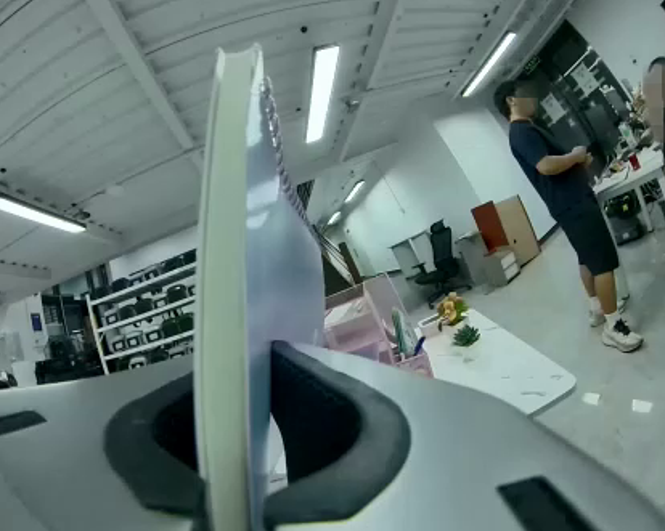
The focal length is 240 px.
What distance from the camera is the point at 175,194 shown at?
2825mm

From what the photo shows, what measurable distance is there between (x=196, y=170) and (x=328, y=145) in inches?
81.65

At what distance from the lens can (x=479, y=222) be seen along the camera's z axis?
3.35 meters

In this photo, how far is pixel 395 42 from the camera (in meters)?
1.98

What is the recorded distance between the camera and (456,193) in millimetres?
3547

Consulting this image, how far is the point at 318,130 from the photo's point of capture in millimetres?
2291

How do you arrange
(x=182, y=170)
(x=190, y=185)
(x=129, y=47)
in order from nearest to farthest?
1. (x=129, y=47)
2. (x=182, y=170)
3. (x=190, y=185)

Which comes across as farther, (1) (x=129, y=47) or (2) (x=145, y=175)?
(2) (x=145, y=175)

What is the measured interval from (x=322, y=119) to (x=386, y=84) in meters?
1.32

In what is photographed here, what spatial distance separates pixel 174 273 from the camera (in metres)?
2.89

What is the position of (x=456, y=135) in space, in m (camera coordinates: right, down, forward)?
(1.968, -1.843, 3.317)

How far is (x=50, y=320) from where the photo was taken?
387.3cm

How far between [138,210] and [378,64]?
361.5 cm

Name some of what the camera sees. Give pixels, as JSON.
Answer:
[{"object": "notebook", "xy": [233, 283]}]

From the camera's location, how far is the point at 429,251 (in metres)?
4.39

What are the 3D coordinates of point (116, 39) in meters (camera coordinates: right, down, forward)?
(-1.113, -1.233, 0.618)

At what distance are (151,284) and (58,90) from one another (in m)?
2.81

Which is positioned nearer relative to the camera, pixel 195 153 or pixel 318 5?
pixel 318 5
